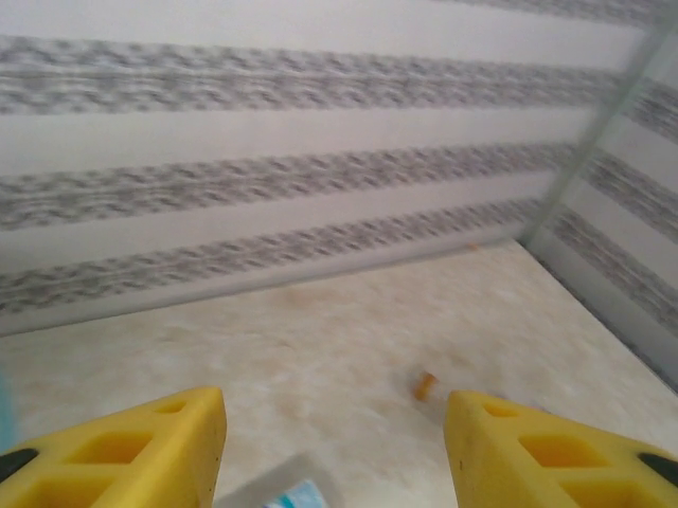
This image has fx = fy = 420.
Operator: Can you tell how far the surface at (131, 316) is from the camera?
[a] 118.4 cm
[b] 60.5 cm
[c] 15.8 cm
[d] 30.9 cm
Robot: b
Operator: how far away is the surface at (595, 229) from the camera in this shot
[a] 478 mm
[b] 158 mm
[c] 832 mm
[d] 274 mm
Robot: c
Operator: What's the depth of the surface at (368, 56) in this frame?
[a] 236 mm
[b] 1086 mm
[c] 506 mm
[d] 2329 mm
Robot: c
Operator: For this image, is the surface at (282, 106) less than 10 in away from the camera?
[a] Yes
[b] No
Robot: b
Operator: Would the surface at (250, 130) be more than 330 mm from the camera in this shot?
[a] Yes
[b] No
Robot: a
